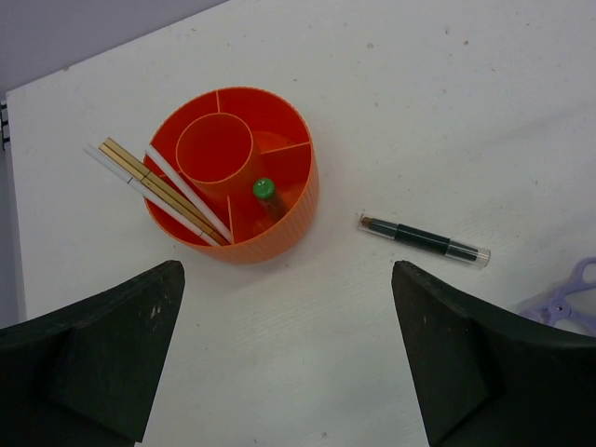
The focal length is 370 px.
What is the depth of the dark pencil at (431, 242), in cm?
33.7
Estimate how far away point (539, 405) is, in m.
0.061
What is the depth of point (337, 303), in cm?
34.5
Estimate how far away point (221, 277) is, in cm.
37.0
